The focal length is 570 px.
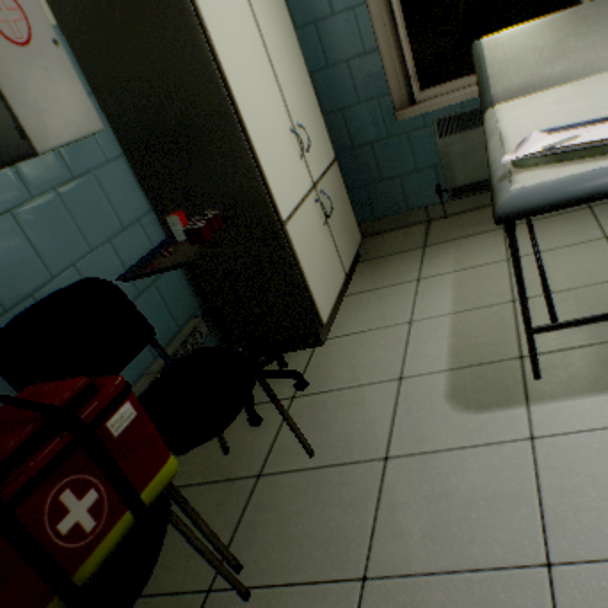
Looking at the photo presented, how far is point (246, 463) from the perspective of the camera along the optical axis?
7.25ft

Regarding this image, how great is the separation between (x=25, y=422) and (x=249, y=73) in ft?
6.33

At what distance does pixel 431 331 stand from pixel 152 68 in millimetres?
1572

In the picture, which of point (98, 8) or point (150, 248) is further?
point (150, 248)

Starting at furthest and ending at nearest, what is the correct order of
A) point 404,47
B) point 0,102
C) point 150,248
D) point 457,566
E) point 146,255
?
point 404,47
point 150,248
point 146,255
point 0,102
point 457,566

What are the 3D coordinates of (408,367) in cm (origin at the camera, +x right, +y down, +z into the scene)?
(46, 28, 241)

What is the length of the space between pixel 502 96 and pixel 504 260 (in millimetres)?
821

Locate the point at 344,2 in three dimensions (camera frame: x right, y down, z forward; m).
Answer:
(0.27, -1.75, 3.65)

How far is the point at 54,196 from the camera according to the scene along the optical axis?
2275 mm

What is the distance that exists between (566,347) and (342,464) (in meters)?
0.99

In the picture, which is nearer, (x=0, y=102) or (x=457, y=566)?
(x=457, y=566)

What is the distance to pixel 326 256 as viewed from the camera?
3.08m

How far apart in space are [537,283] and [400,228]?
158 centimetres

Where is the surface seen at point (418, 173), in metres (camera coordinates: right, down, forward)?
(0.80, -0.86, 3.95)

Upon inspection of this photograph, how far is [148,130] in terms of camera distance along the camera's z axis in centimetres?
260

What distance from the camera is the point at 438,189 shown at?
389cm

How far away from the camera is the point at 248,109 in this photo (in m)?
2.56

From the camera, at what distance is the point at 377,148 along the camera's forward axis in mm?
3951

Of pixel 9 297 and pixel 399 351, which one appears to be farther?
pixel 399 351

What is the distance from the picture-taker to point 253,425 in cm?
241

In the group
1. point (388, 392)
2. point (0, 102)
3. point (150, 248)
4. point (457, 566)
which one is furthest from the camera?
point (150, 248)

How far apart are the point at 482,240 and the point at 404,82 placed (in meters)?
1.17

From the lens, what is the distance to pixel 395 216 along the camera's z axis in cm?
410
